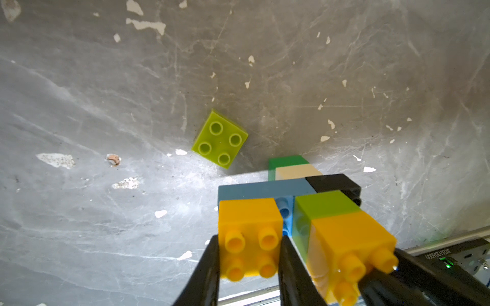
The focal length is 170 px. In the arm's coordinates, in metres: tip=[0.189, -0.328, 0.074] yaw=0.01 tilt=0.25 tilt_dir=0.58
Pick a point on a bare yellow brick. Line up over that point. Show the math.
Bare yellow brick: pixel (249, 217)
Where the gripper would land: (246, 246)
Gap right in the image ≈ 0.001 m
Gap up in the image ≈ 0.021 m
Image right, in the arm's axes = (cos(yaw), sin(yaw)) = (cos(0.01), sin(0.01)) = (1.000, 0.010)
Image up, in the arm's axes = (-sin(yaw), cos(yaw)) = (-0.010, 1.000)
Move = gap right × image right + gap up × image up = 0.001 × (1.000, 0.010) + 0.021 × (-0.010, 1.000) = (0.001, 0.021) m
New position = tip + move = (0.189, -0.328) + (0.001, 0.021) = (0.190, -0.307) m
Distance to move = √(0.001² + 0.021²) = 0.021 m
Lined up before moving (within 0.02 m)? 0.021 ≥ 0.02, so no
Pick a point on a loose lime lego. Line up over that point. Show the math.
Loose lime lego: pixel (220, 139)
Where the gripper would land: (246, 246)
Gap right in the image ≈ -0.009 m
Gap up in the image ≈ 0.044 m
Image right, in the arm's axes = (cos(yaw), sin(yaw)) = (cos(0.01), sin(0.01)) = (1.000, 0.010)
Image up, in the arm's axes = (-sin(yaw), cos(yaw)) = (-0.010, 1.000)
Move = gap right × image right + gap up × image up = -0.009 × (1.000, 0.010) + 0.044 × (-0.010, 1.000) = (-0.009, 0.044) m
New position = tip + move = (0.189, -0.328) + (-0.009, 0.044) = (0.180, -0.284) m
Distance to move = √((-0.009)² + 0.044²) = 0.045 m
Lined up before moving (within 0.02 m)? 0.045 ≥ 0.02, so no
